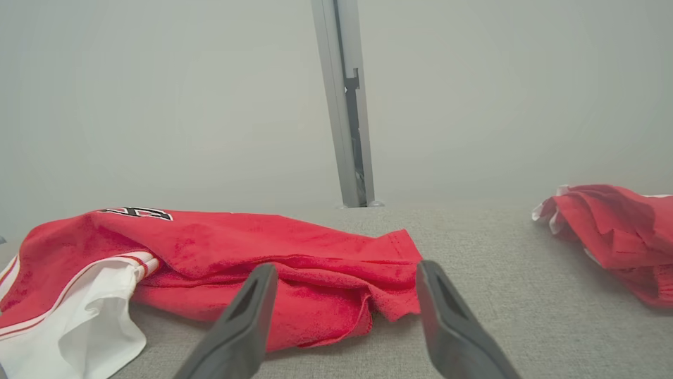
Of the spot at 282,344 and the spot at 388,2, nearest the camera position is the spot at 282,344.
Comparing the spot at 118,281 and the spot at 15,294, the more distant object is the spot at 15,294.
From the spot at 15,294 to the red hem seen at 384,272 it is 338 mm.
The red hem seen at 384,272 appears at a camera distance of 249 mm.
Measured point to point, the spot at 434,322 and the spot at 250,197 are 725 mm apart.
